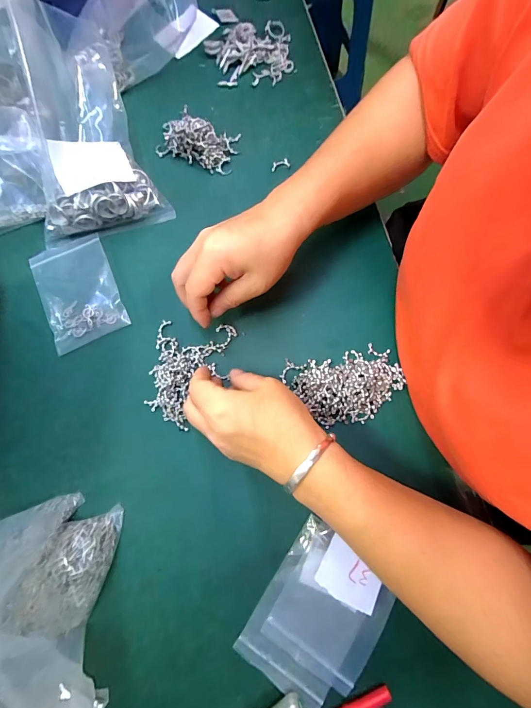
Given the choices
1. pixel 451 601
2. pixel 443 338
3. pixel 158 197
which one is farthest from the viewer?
pixel 158 197

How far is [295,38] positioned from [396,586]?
23.50 inches

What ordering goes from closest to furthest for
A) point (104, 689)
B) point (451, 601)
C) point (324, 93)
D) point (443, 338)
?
point (451, 601)
point (443, 338)
point (104, 689)
point (324, 93)

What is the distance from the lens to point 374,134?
264mm

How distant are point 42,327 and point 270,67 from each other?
419mm

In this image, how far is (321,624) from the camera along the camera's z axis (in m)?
0.262

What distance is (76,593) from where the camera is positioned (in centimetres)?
26.5

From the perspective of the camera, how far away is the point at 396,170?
286 millimetres

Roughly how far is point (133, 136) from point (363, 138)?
0.951 feet

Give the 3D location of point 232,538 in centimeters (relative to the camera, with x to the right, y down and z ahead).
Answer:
(-3.0, 16.7, 28.9)

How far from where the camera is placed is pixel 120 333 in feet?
1.089

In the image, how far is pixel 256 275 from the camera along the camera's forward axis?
0.261 metres

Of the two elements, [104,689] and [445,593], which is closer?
[445,593]

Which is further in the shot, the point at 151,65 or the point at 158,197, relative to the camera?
the point at 151,65

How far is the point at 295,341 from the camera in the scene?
327mm

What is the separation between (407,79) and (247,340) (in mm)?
261

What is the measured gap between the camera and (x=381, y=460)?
0.298 metres

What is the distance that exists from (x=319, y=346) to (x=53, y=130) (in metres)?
0.446

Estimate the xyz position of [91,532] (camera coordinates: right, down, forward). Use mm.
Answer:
(-152, 155, 278)

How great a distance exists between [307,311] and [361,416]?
0.384 feet

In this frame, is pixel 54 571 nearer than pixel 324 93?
Yes

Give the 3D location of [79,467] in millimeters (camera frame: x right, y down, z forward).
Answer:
(-178, 109, 306)

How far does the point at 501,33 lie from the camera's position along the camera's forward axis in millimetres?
178
